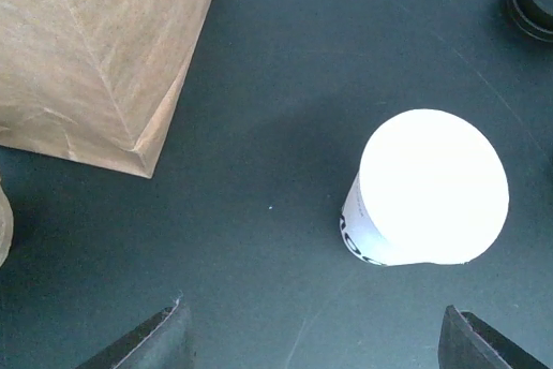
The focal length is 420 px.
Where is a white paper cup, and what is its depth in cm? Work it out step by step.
Position in the image: (429, 193)
Opposite edges: (424, 109), (424, 262)
Apparent size = 262 - 109 = 153 px
Physical size ~ 8.7 cm
Depth = focal length * physical size / apparent size = 420 * 8.7 / 153 = 23.9 cm
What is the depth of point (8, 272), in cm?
28.1
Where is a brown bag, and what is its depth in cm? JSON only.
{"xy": [89, 14], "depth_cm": 15.7}
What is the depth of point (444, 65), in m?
0.40
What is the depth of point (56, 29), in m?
0.16
